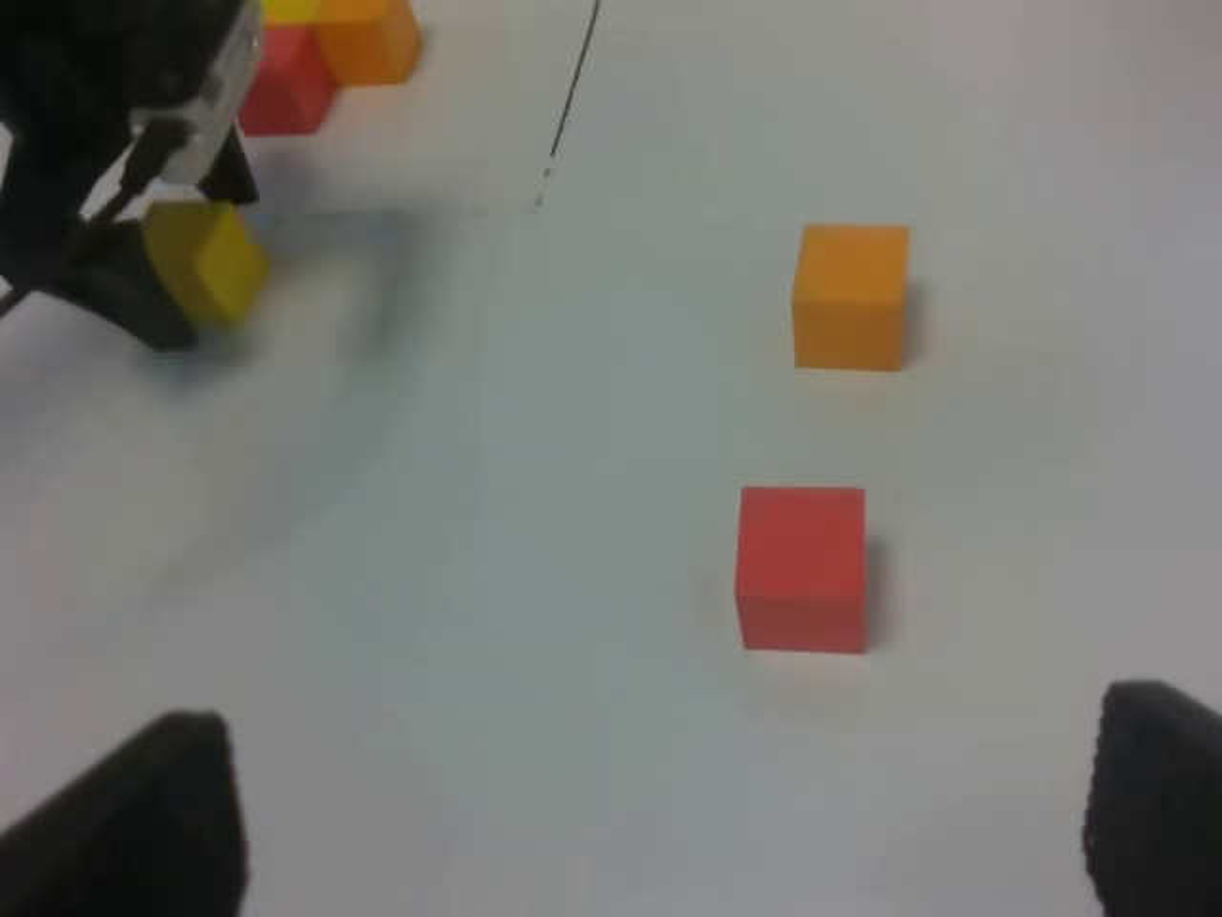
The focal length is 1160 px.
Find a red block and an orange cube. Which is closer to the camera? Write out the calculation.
Red block: at (799, 583), depth: about 36.2 cm
Orange cube: at (850, 287), depth: about 43.1 cm
Compare the depths: 36.2 < 43.1
Answer: red block
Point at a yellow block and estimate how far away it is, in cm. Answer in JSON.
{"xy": [210, 266], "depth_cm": 50.6}
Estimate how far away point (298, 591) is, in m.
0.433
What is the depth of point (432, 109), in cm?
60.6
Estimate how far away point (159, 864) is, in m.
0.101
